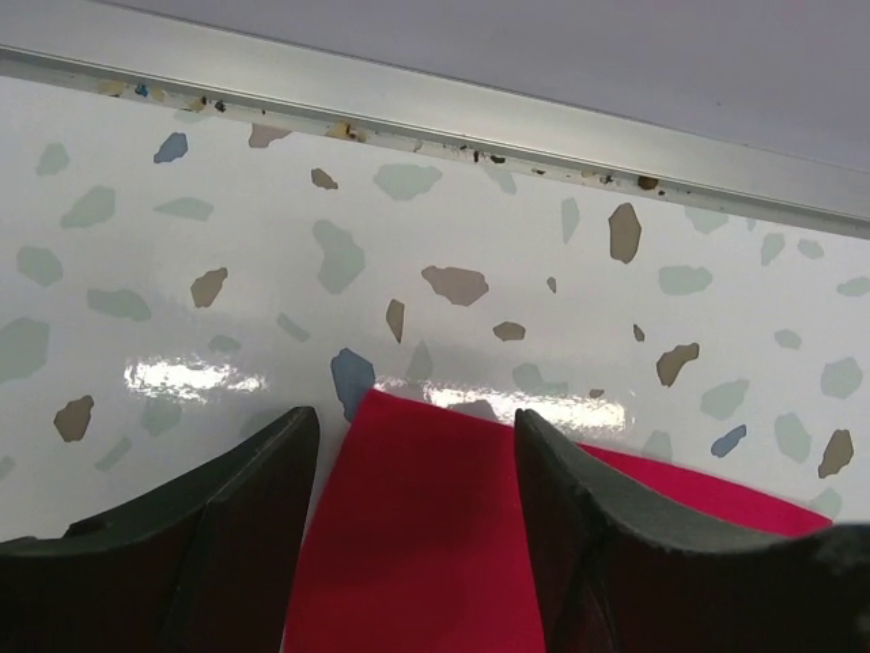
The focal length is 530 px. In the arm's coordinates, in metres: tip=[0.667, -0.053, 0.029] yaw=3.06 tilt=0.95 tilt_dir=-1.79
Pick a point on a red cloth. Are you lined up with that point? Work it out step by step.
Red cloth: at (415, 565)
Where the gripper would land if lowered straight down: (409, 416)
Gap right in the picture ≈ 0.003 m
Gap up in the picture ≈ -0.044 m
Picture right, in the arm's axes = (cos(yaw), sin(yaw)) = (cos(3.06), sin(3.06)) = (-0.997, 0.082)
Picture up, in the arm's axes = (-sin(yaw), cos(yaw)) = (-0.082, -0.997)
Move = gap right × picture right + gap up × picture up = 0.003 × (-0.997, 0.082) + (-0.044) × (-0.082, -0.997) = (0.001, 0.044) m
New position = tip + move = (0.667, -0.053) + (0.001, 0.044) = (0.668, -0.009) m
Length of the move = √(0.001² + 0.044²) = 0.044 m
Lined up (within 0.02 m)? 0.044 ≥ 0.02, so no
